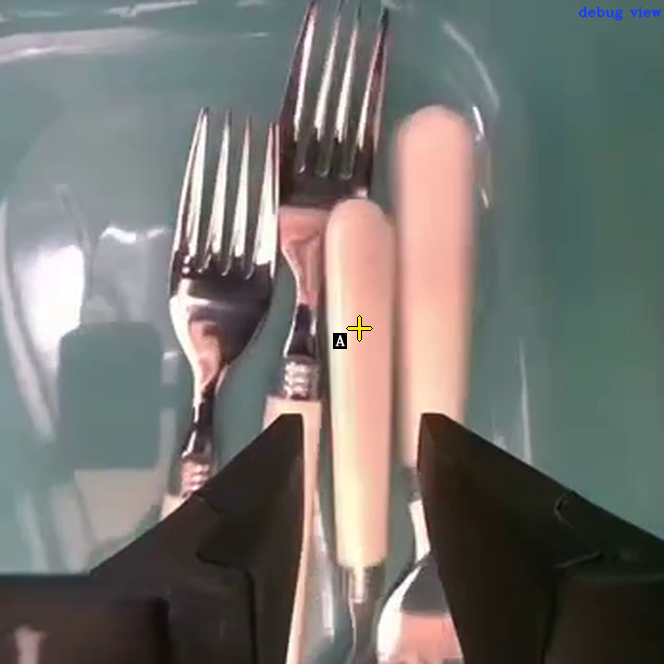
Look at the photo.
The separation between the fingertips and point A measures 3.4cm.
